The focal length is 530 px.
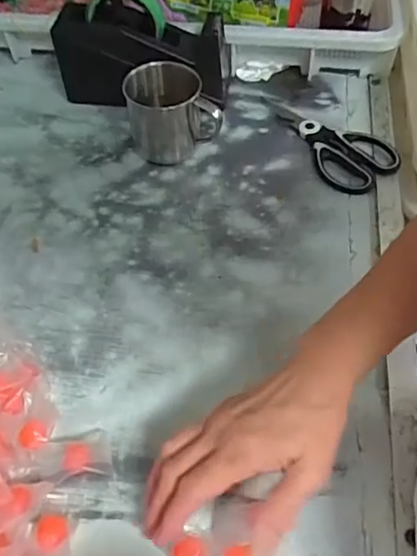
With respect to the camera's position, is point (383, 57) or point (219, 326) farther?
point (383, 57)

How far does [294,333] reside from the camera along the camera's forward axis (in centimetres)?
46.5

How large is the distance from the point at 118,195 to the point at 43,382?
225 mm

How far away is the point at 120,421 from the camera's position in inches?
16.73

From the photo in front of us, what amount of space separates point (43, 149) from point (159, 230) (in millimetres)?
200

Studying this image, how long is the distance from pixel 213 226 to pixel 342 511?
0.293 m

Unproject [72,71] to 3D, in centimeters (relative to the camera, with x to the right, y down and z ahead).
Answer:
(-16.5, -25.0, 64.9)

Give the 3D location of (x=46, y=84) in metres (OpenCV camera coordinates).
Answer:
(-0.215, -0.257, 0.712)

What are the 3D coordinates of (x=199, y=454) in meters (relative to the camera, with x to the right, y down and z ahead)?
(-0.006, 0.110, 0.332)

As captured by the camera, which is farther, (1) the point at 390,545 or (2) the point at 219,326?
(2) the point at 219,326

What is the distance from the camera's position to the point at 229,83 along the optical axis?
682 mm

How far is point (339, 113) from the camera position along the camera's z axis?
0.659 meters

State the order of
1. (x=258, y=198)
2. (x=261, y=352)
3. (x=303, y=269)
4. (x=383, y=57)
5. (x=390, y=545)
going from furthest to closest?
(x=383, y=57)
(x=258, y=198)
(x=303, y=269)
(x=261, y=352)
(x=390, y=545)

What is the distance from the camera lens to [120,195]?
57.8 centimetres

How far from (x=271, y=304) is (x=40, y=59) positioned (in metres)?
0.487

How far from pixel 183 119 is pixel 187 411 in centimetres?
33.5

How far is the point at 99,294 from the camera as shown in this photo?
50.0cm

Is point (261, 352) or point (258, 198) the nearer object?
point (261, 352)

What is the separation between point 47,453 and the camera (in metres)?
0.402

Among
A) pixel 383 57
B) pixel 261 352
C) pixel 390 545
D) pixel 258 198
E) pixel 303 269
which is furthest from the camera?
pixel 383 57

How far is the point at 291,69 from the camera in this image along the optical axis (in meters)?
0.698

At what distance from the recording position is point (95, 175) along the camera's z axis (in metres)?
0.598

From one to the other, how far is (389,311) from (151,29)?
45.0 centimetres
